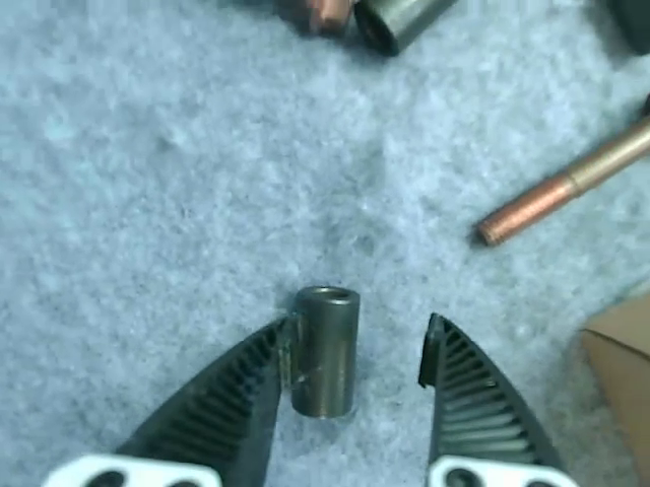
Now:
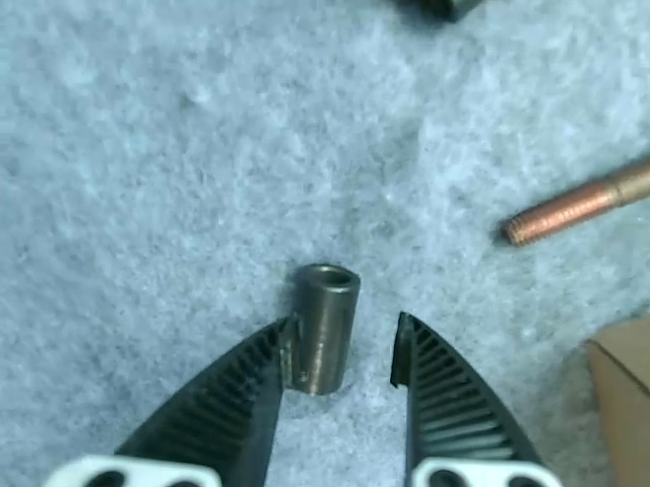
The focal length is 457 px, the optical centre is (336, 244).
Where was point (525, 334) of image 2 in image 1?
[520, 332]
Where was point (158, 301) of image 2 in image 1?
[147, 343]
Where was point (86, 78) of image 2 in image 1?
[67, 134]
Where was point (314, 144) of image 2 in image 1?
[287, 171]
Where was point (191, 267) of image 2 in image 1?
[178, 302]
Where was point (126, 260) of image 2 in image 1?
[111, 304]
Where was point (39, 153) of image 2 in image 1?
[22, 209]
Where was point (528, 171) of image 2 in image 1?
[489, 176]
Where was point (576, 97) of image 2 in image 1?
[516, 105]
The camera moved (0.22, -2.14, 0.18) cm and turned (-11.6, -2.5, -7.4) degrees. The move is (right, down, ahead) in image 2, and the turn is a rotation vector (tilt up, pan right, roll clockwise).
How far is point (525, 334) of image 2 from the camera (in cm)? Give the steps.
Match in image 1: (520, 332)
Lens distortion: small
Without the rotation = (520, 332) rotated by (11.6, 2.5, 7.4) degrees = (532, 263)
Disparity in y = 263 - 334 = -71 px
Pixels from centre = 263 - 244 = 19 px
Depth = (focal length · move down - pixels from centre · move ahead) / disparity = (457 · (-2.14) - 19 · 0.18) / (-71) = (-977.98 - 3.42) / (-71) = -981.4 / (-71) = 13.8 cm
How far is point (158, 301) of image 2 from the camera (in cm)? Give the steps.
Match in image 1: (147, 343)
Lens distortion: small
Without the rotation = (147, 343) rotated by (11.6, 2.5, 7.4) degrees = (168, 225)
Disparity in y = 225 - 301 = -76 px
Pixels from centre = 225 - 244 = -19 px
Depth = (focal length · move down - pixels from centre · move ahead) / disparity = (457 · (-2.14) - (-19) · 0.18) / (-76) = (-977.98 - (-3.42)) / (-76) = -974.56 / (-76) = 12.8 cm
